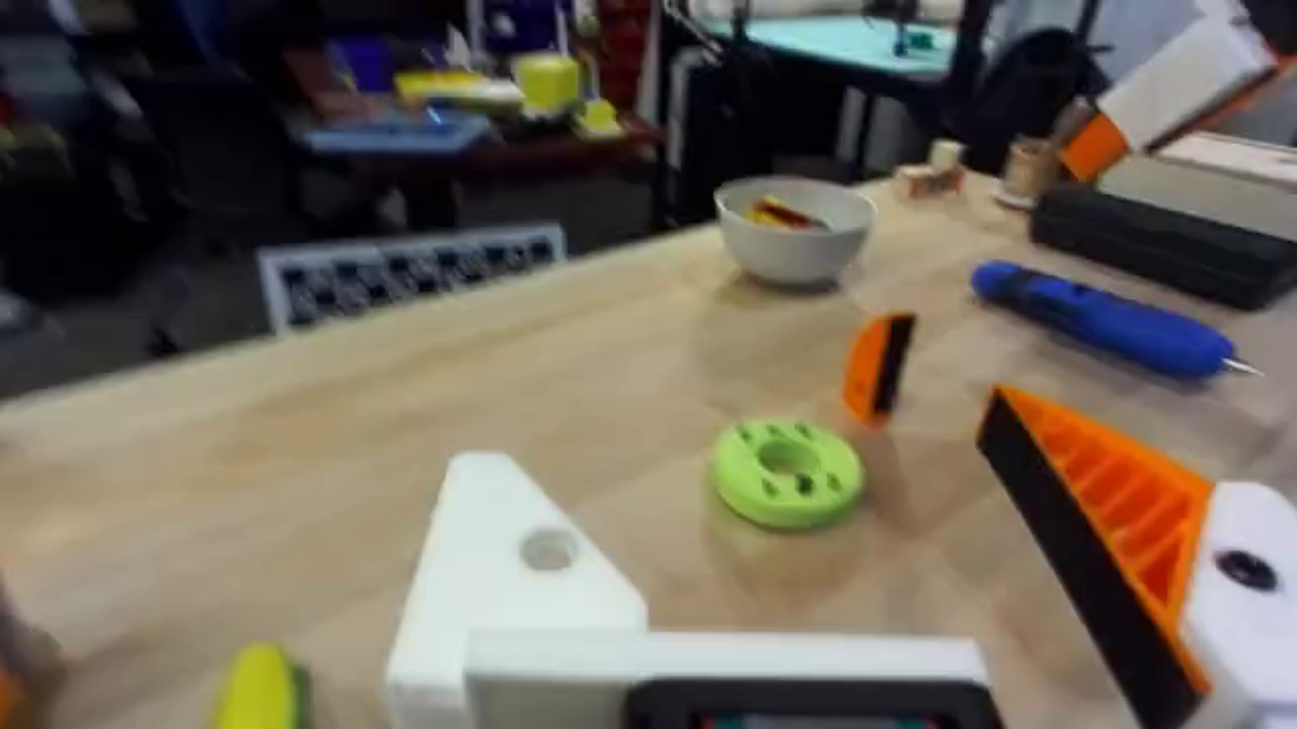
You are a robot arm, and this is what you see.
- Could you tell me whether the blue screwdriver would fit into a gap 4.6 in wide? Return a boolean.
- true
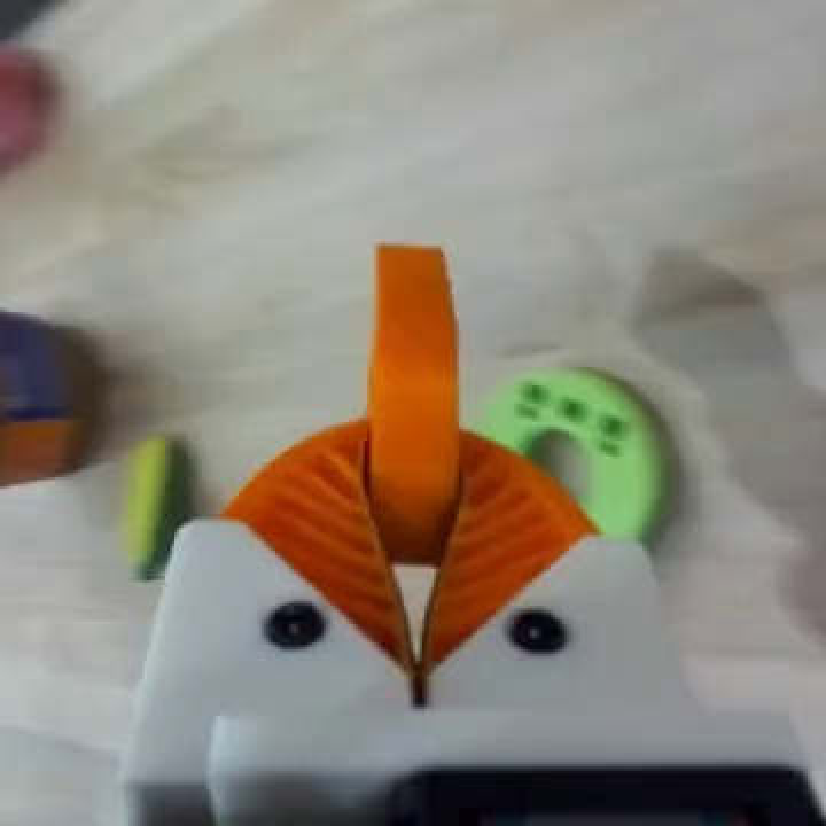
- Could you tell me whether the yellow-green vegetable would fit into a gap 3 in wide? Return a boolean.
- true
